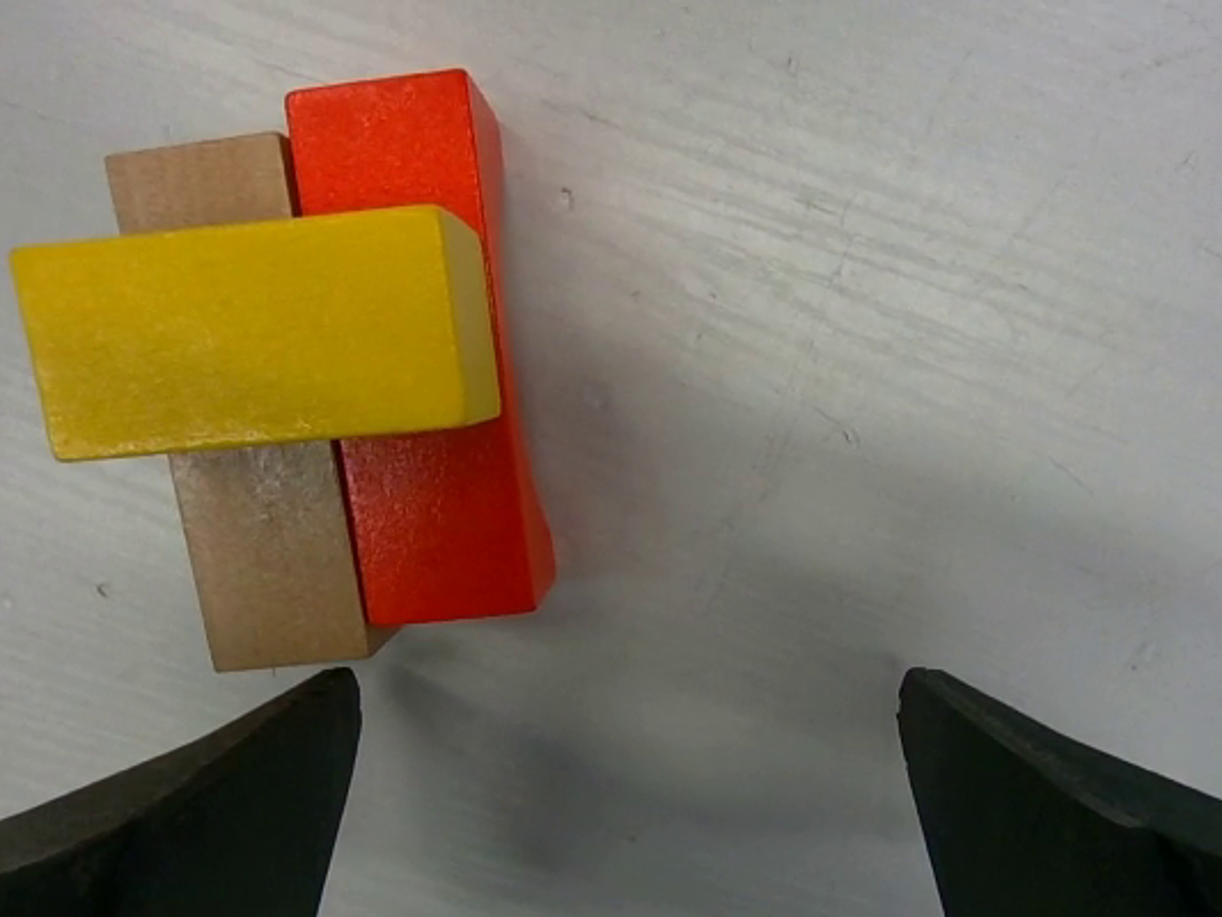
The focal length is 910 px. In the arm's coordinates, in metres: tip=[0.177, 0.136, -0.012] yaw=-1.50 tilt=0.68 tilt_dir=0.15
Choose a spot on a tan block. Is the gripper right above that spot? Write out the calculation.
Tan block: pixel (246, 528)
Where the gripper would land: (636, 659)
Gap right in the image ≈ -0.055 m
Gap up in the image ≈ 0.026 m
Image right, in the arm's axes = (cos(yaw), sin(yaw)) = (cos(-1.50), sin(-1.50)) = (0.071, -0.997)
Image up, in the arm's axes = (-sin(yaw), cos(yaw)) = (0.997, 0.071)
Move = gap right · image right + gap up · image up = -0.055 · (0.071, -0.997) + 0.026 · (0.997, 0.071) = (0.022, 0.057) m
Target = tip + move = (0.177, 0.136) + (0.022, 0.057) = (0.199, 0.193) m
Length of the move = √(0.022² + 0.057²) = 0.061 m
Lined up (within 0.02 m)? 0.061 ≥ 0.02, so no
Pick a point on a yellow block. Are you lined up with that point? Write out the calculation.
Yellow block: pixel (246, 328)
Where the gripper would land: (636, 659)
Gap right in the image ≈ -0.040 m
Gap up in the image ≈ 0.053 m
Image right, in the arm's axes = (cos(yaw), sin(yaw)) = (cos(-1.50), sin(-1.50)) = (0.071, -0.997)
Image up, in the arm's axes = (-sin(yaw), cos(yaw)) = (0.997, 0.071)
Move = gap right · image right + gap up · image up = -0.040 · (0.071, -0.997) + 0.053 · (0.997, 0.071) = (0.050, 0.044) m
Target = tip + move = (0.177, 0.136) + (0.050, 0.044) = (0.227, 0.180) m
Length of the move = √(0.050² + 0.044²) = 0.067 m
Lined up (within 0.02 m)? 0.067 ≥ 0.02, so no
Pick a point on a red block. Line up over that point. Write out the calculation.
Red block: pixel (429, 459)
Where the gripper would land: (636, 659)
Gap right in the image ≈ -0.028 m
Gap up in the image ≈ 0.036 m
Image right, in the arm's axes = (cos(yaw), sin(yaw)) = (cos(-1.50), sin(-1.50)) = (0.071, -0.997)
Image up, in the arm's axes = (-sin(yaw), cos(yaw)) = (0.997, 0.071)
Move = gap right · image right + gap up · image up = -0.028 · (0.071, -0.997) + 0.036 · (0.997, 0.071) = (0.034, 0.030) m
Target = tip + move = (0.177, 0.136) + (0.034, 0.030) = (0.211, 0.166) m
Length of the move = √(0.034² + 0.030²) = 0.045 m
Lined up before moving (within 0.02 m)? 0.045 ≥ 0.02, so no
